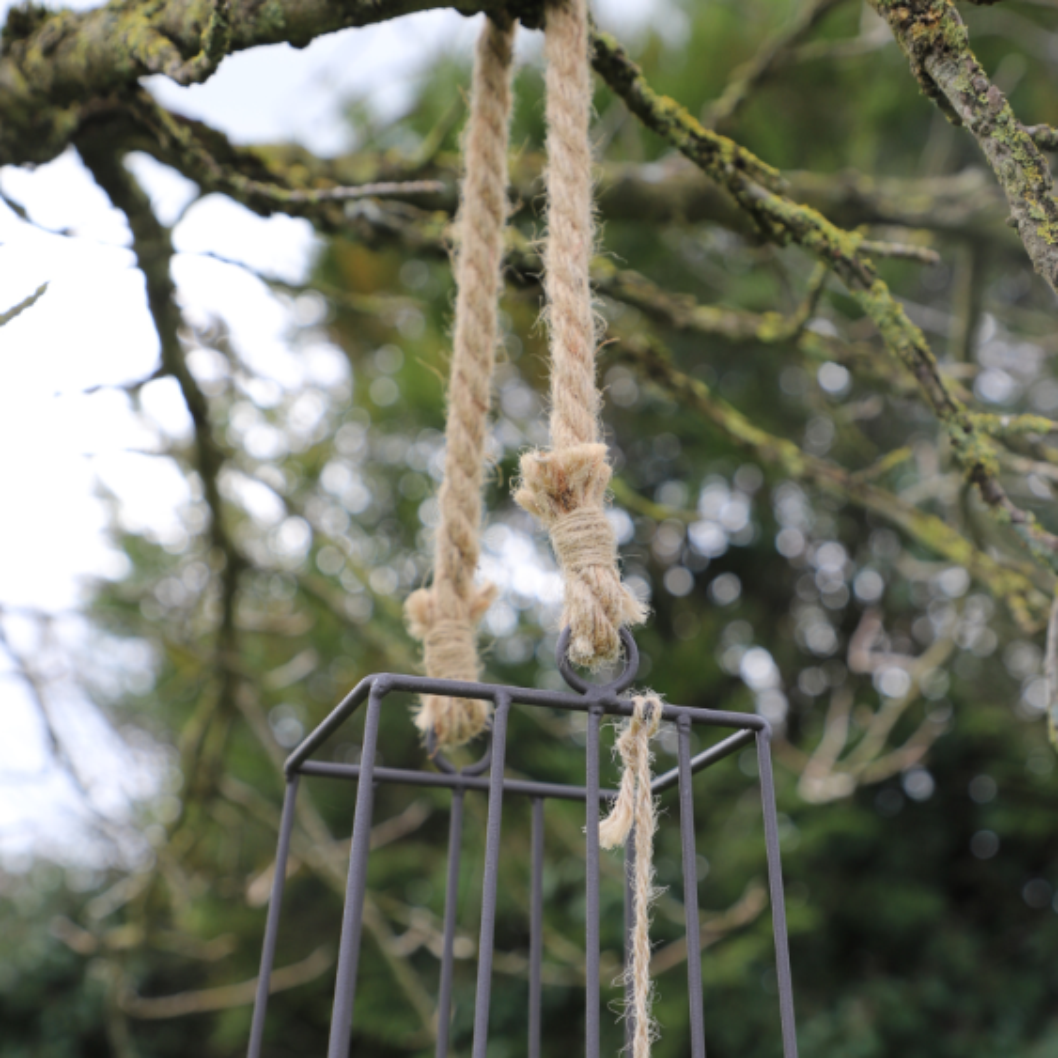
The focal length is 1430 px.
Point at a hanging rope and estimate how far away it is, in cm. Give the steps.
Pixel: (466, 403)
Endpoints: (444, 741), (495, 25)
Size in the image = √((495 − 444)² + (741 − 25)²) = 718 px
True size ≈ 42.0 cm
Distance = focal length × true size / size in the image = 1430 × 42.0 / 718 = 83.6 cm
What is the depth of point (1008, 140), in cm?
66.7
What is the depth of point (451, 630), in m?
0.82
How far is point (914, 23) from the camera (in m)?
0.69
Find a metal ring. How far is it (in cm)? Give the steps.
Pixel: (587, 684)
Endpoints: (559, 664), (637, 668)
Size in the image = √((637 − 559)² + (668 − 664)²) = 78 px
True size ≈ 3.8 cm
Distance = focal length × true size / size in the image = 1430 × 3.8 / 78 = 69.7 cm
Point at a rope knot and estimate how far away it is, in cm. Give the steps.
Pixel: (581, 545)
Endpoints: (559, 450), (609, 660)
Size in the image = √((609 − 559)² + (660 − 450)²) = 216 px
True size ≈ 10.6 cm
Distance = focal length × true size / size in the image = 1430 × 10.6 / 216 = 70.2 cm
